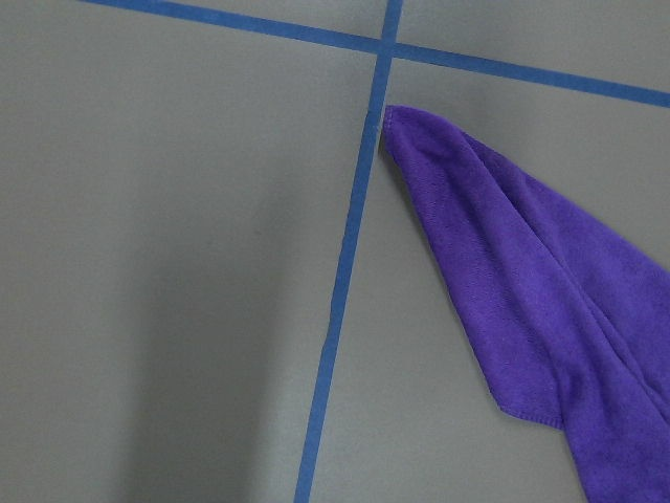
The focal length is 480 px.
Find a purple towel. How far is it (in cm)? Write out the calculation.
Location: (561, 304)
Opposite edges: (466, 331), (644, 255)
Span in the image = sqrt((644 - 466)^2 + (331 - 255)^2) = 194 px
Physical span: about 12.9 cm
Depth = focal length * physical span / span in the image = 480 * 12.9 / 194 = 31.9 cm
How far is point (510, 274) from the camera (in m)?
0.31
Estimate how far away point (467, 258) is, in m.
0.32
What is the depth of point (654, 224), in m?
0.33
